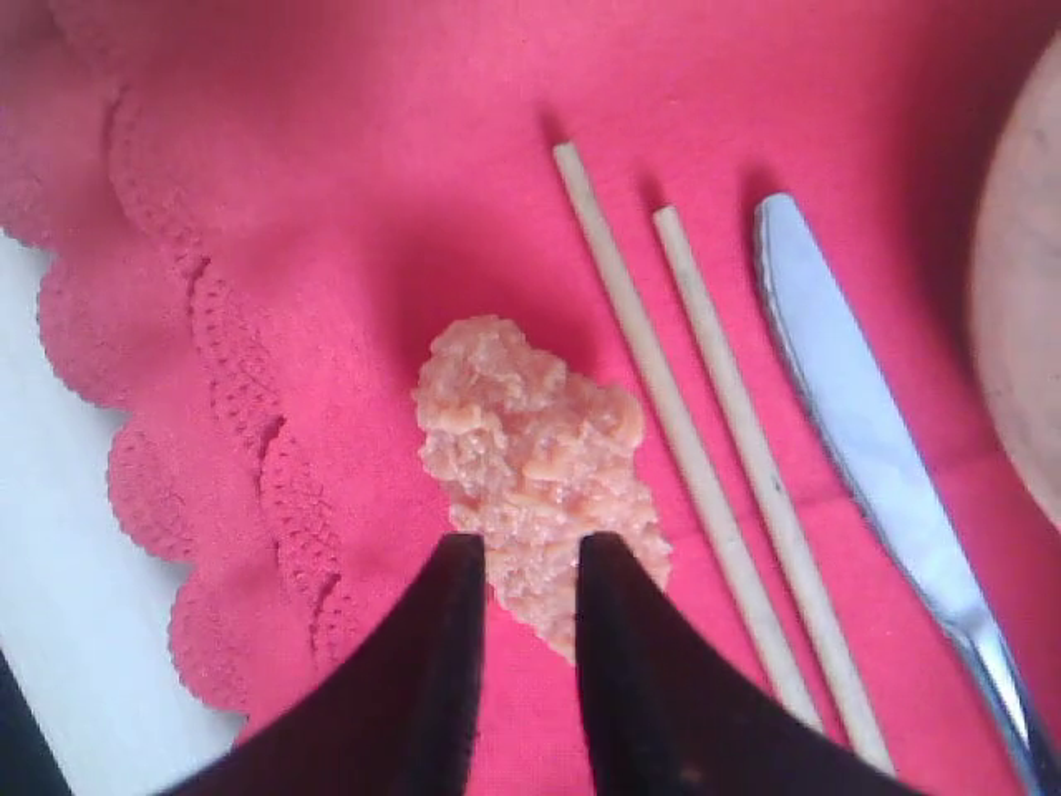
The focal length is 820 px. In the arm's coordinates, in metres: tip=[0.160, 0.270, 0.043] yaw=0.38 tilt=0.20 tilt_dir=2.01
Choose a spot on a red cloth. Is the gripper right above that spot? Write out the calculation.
Red cloth: at (271, 189)
Where the gripper would land: (524, 509)
Error right in the image ≈ -0.052 m
Error up in the image ≈ 0.058 m
Image right, in the arm's axes = (cos(yaw), sin(yaw)) = (cos(0.38), sin(0.38)) = (0.929, 0.371)
Image up, in the arm's axes = (-sin(yaw), cos(yaw)) = (-0.371, 0.929)
Move = error right × image right + error up × image up = -0.052 × (0.929, 0.371) + 0.058 × (-0.371, 0.929) = (-0.070, 0.035) m
Goal = tip + move = (0.160, 0.270) + (-0.070, 0.035) = (0.090, 0.305) m
Distance to move = √((-0.070)² + 0.035²) = 0.078 m
Lined up (within 0.02 m)? 0.078 ≥ 0.02, so no
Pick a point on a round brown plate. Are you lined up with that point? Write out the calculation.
Round brown plate: at (1015, 307)
Where the gripper would land: (524, 509)
Error right in the image ≈ 0.097 m
Error up in the image ≈ 0.038 m
Image right, in the arm's axes = (cos(yaw), sin(yaw)) = (cos(0.38), sin(0.38)) = (0.929, 0.371)
Image up, in the arm's axes = (-sin(yaw), cos(yaw)) = (-0.371, 0.929)
Move = error right × image right + error up × image up = 0.097 × (0.929, 0.371) + 0.038 × (-0.371, 0.929) = (0.076, 0.071) m
Goal = tip + move = (0.160, 0.270) + (0.076, 0.071) = (0.236, 0.341) m
Distance to move = √(0.076² + 0.071²) = 0.104 m
Lined up (within 0.02 m)? 0.104 ≥ 0.02, so no
